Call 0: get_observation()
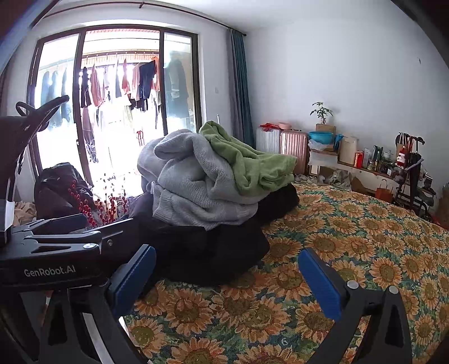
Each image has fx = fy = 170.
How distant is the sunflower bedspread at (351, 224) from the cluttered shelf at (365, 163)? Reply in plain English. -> ~79.0 inches
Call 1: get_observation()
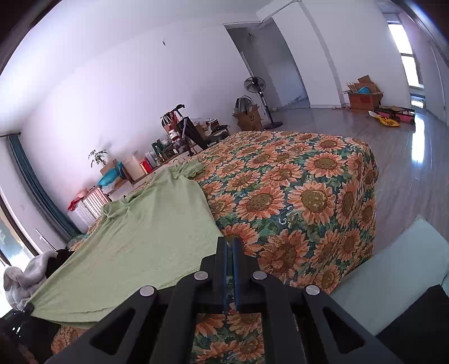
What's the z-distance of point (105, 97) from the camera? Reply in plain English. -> It's 71.5 inches away.
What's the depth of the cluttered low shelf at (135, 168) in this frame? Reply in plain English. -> Estimated at 82.9 inches.
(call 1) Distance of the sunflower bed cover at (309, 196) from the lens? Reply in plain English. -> Estimated at 9.8 inches.
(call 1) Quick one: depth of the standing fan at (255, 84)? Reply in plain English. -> Maybe 101.1 inches.
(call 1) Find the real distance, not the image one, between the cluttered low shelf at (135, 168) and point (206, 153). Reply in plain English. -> About 73.3 inches, straight-line.
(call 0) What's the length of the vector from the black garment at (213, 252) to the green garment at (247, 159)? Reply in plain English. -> Roughly 5.4 inches.
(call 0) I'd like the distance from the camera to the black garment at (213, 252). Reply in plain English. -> 9.1 inches.
